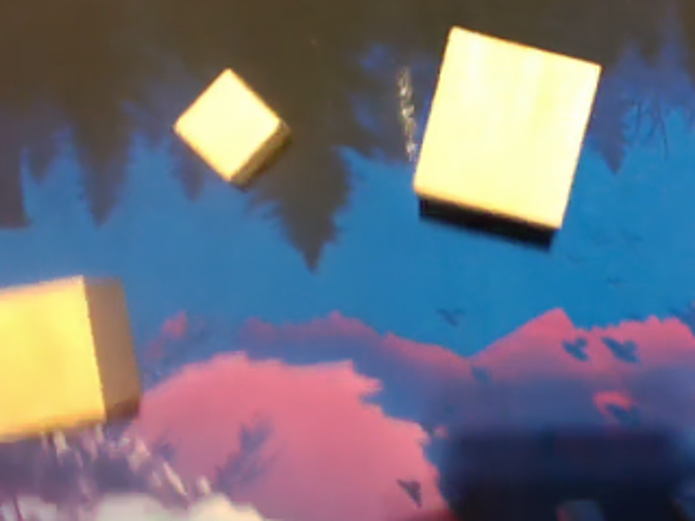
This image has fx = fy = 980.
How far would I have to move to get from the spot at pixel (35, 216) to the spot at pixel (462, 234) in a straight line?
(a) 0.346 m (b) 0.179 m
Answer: (b)
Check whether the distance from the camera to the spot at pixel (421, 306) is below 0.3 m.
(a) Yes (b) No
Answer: (b)
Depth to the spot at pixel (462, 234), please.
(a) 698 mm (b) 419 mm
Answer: (b)
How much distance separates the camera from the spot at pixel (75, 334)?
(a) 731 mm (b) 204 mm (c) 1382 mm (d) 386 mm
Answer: (d)
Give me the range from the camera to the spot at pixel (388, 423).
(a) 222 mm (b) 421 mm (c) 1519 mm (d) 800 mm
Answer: (b)
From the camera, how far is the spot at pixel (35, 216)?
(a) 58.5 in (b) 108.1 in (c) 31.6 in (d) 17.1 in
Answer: (d)
